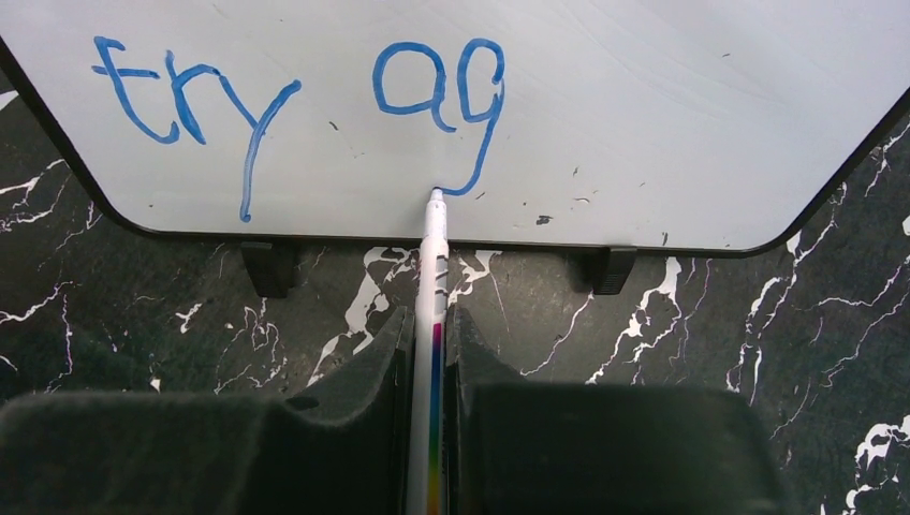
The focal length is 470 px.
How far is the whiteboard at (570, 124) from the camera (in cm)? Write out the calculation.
Real size ≈ 28.6 cm
Endpoints: (60, 124), (876, 124)
Apparent size = 876 − 60 = 816 px
Distance = focal length × real size ÷ apparent size = 470 × 28.6 ÷ 816 = 16.5 cm
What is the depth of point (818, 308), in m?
0.254
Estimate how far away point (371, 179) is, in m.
0.181
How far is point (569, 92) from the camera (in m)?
0.155
